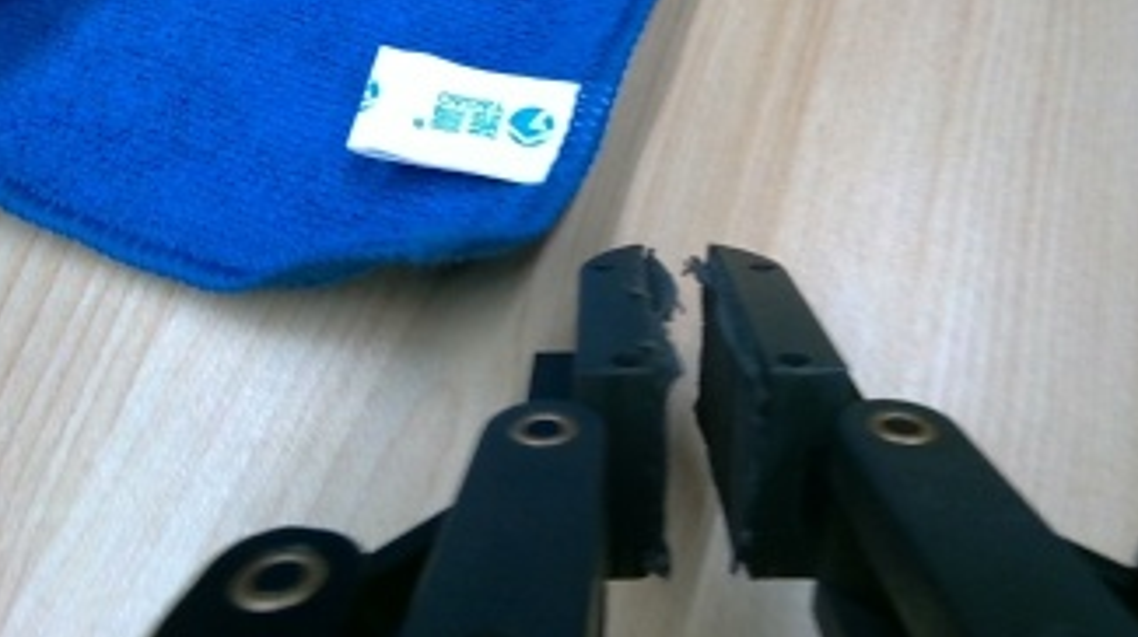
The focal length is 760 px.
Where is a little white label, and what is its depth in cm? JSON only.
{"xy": [456, 117], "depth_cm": 13.3}
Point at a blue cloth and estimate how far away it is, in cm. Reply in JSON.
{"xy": [131, 50], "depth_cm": 14.2}
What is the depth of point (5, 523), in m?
0.114
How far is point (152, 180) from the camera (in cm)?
13.3
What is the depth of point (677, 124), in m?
0.140
